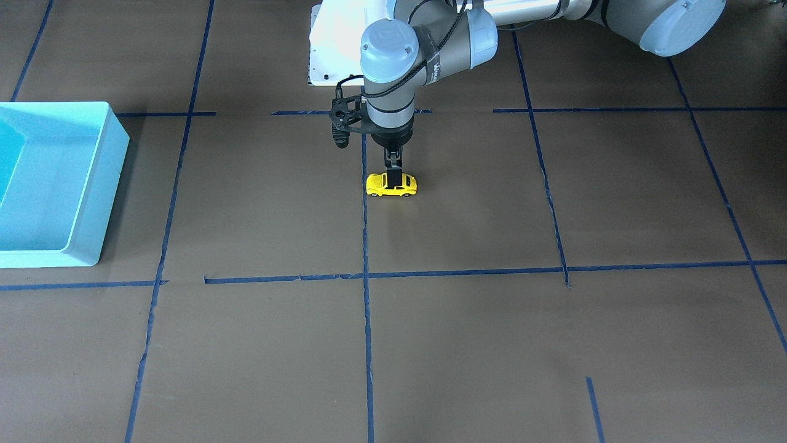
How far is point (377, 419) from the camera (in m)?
0.727
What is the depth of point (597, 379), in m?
0.774
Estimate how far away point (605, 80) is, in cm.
106.7
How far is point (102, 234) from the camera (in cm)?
83.3
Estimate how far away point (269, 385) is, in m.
0.748
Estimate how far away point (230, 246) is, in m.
0.845
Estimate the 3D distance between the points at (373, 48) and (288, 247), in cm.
45.2
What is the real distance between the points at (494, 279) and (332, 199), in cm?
37.0
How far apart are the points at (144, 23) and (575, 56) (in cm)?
110.8
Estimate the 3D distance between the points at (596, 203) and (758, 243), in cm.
34.5
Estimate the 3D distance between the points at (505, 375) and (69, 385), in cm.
76.2
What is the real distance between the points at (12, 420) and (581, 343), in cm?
99.5
